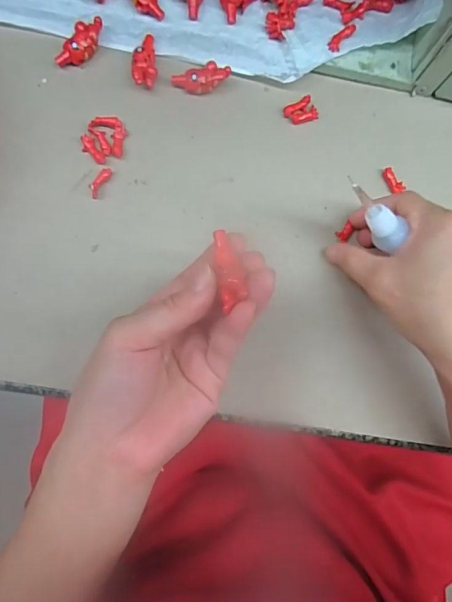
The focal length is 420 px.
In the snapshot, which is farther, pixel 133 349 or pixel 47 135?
pixel 47 135

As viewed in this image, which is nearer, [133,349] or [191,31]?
[133,349]

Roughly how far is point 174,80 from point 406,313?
230 millimetres

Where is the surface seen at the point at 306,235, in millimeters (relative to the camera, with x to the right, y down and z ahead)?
(59, -48, 306)

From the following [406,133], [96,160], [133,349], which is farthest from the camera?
[406,133]

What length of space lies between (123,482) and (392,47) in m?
0.355

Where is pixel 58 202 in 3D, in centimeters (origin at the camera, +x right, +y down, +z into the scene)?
(-11.7, -6.9, 29.2)

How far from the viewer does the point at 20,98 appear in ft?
0.975

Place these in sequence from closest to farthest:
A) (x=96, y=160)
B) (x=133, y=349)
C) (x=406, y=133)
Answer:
1. (x=133, y=349)
2. (x=96, y=160)
3. (x=406, y=133)

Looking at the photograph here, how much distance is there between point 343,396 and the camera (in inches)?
11.67

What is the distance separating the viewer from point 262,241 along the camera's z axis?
30.3 centimetres

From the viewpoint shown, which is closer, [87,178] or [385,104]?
[87,178]

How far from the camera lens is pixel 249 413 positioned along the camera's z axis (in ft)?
0.953

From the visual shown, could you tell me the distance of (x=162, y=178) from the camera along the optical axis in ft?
0.987

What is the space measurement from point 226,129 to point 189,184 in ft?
0.169

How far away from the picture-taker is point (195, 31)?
307mm

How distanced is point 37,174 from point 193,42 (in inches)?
5.91

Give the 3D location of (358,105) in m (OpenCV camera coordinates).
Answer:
(0.104, -0.154, 0.328)

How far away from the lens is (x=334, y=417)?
294 mm

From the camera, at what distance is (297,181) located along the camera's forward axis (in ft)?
1.039

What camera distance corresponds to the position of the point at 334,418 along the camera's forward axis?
0.965ft

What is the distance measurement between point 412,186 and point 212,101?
0.543ft

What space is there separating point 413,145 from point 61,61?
27.2 centimetres
